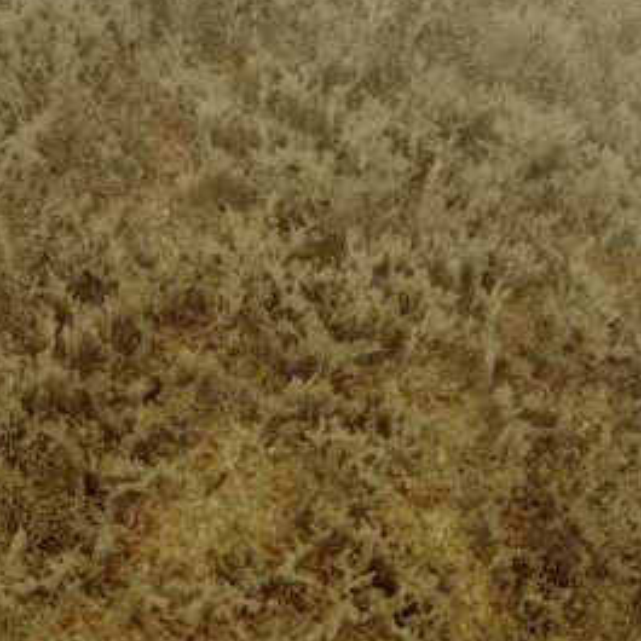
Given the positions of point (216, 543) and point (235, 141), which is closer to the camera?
point (216, 543)

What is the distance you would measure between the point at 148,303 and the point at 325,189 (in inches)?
51.8

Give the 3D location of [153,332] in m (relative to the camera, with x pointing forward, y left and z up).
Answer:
(4.14, 0.80, -0.10)

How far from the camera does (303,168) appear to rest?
4.55 meters

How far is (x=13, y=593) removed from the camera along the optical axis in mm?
3155

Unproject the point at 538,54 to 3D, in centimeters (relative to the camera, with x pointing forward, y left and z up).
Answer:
(593, -163, 190)

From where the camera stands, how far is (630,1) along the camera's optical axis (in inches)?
272

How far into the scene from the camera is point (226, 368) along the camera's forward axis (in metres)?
4.36

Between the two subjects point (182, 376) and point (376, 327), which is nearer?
point (182, 376)

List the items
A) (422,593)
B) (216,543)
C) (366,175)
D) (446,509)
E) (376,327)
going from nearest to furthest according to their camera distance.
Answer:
(422,593) < (216,543) < (446,509) < (376,327) < (366,175)

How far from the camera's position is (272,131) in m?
5.09

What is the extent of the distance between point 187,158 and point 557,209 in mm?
2525

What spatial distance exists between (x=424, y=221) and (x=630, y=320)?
1.45 metres

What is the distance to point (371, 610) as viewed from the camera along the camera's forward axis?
335 cm

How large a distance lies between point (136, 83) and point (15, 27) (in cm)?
65

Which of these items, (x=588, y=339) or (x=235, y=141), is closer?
(x=588, y=339)

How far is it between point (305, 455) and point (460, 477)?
0.82m

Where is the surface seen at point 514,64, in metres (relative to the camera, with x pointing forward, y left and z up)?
(6.07, -1.49, 1.86)

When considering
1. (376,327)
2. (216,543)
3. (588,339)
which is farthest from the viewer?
(588,339)

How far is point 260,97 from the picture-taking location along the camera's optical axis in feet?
16.4

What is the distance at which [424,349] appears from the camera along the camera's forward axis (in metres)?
4.43

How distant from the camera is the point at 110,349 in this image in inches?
158

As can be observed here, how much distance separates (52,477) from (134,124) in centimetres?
193
